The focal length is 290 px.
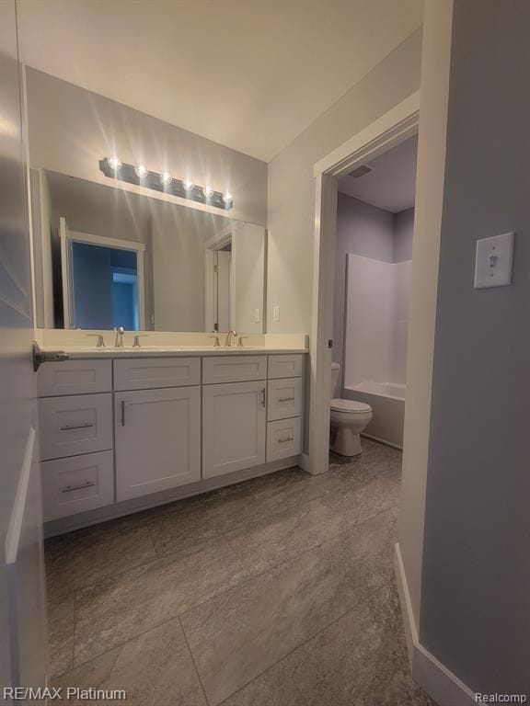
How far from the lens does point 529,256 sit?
0.56 m

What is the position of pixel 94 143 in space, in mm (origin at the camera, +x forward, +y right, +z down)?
(1698, -1007, -1235)

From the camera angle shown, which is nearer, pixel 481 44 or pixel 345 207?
pixel 481 44

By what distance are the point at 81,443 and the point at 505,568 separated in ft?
4.96

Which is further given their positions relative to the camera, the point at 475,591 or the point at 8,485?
the point at 475,591

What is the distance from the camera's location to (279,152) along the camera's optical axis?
219 centimetres

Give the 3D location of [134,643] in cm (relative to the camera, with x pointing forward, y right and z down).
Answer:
(89, -40, 89)

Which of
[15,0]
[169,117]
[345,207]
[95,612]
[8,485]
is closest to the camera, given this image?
[8,485]

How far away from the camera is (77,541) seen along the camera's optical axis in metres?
1.32

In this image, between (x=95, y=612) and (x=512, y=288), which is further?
(x=95, y=612)

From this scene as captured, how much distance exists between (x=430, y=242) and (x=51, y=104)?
2065 millimetres

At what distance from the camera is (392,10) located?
1229mm

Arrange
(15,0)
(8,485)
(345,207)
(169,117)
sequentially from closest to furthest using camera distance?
(8,485), (15,0), (169,117), (345,207)

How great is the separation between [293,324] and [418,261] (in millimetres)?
1195

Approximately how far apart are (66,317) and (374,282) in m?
2.75

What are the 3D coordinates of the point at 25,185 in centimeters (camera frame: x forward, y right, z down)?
(60, -50, -35)

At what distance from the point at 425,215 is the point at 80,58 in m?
1.86

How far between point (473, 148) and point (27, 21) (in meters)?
1.92

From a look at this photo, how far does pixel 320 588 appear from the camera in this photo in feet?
3.56

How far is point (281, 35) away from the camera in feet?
4.39

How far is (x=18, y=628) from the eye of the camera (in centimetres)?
33

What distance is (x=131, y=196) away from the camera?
185cm

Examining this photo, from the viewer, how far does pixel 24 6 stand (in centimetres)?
122
